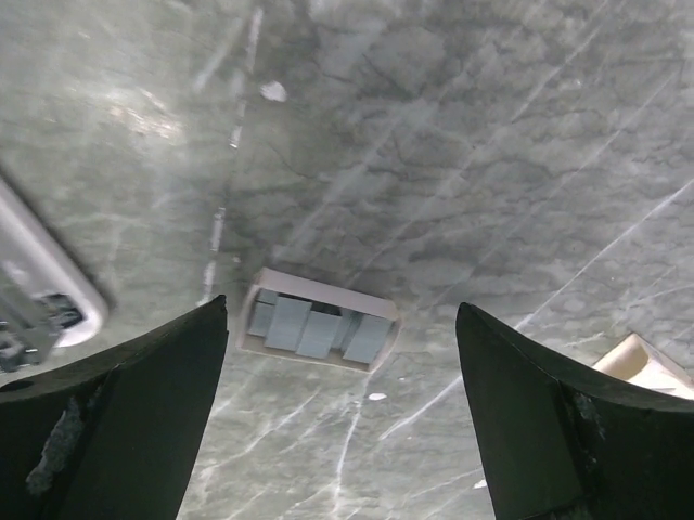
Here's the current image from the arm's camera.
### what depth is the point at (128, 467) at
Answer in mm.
approx. 85 millimetres

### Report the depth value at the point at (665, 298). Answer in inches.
approx. 7.5 inches

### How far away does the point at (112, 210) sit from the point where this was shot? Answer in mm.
approx. 143 millimetres

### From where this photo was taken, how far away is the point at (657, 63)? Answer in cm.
approx. 13.7 centimetres

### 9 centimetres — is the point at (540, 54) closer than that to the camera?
no

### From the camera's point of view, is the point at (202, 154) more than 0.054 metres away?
yes

